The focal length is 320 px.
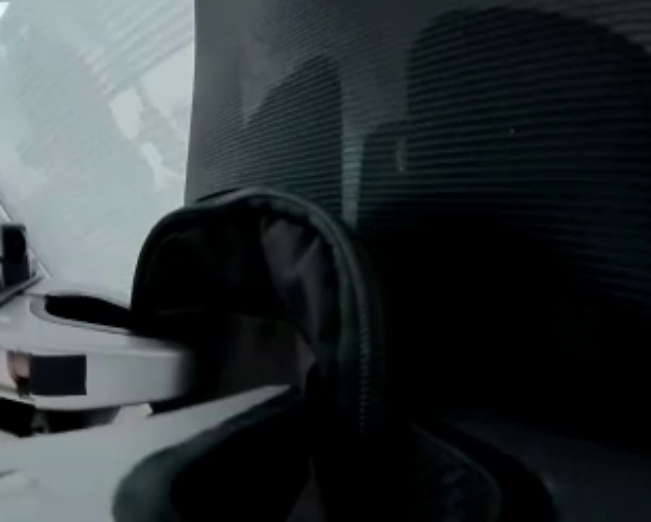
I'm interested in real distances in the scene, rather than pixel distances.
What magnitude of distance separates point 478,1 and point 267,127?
0.17 m

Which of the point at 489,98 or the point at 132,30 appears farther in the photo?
the point at 132,30

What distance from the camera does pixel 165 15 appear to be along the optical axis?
0.37 m

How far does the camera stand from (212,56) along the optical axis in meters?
0.29

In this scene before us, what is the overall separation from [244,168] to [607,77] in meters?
0.24

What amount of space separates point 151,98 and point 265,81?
1.130 feet

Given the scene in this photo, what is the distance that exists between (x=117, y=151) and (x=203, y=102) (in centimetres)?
34.4

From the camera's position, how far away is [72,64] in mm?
431

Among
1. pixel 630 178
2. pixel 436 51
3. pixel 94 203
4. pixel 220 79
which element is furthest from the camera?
pixel 94 203

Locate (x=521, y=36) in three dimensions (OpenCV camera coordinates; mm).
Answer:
(83, -94, 102)

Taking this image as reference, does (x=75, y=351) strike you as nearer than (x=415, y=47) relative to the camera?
Yes

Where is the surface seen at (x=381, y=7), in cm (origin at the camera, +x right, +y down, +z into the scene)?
(3.1, -14.4, 14.8)

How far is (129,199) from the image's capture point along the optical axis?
0.56 meters

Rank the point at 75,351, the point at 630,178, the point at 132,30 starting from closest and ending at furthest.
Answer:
1. the point at 630,178
2. the point at 75,351
3. the point at 132,30

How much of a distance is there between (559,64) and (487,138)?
1.70 inches

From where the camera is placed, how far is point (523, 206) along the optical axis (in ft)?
0.37

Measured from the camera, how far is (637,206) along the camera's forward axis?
0.274 ft

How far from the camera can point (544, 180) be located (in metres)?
0.11

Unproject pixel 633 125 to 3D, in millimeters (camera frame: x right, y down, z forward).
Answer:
(110, -46, 80)

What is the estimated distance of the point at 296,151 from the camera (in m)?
0.21

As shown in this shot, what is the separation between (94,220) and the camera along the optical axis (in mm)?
630
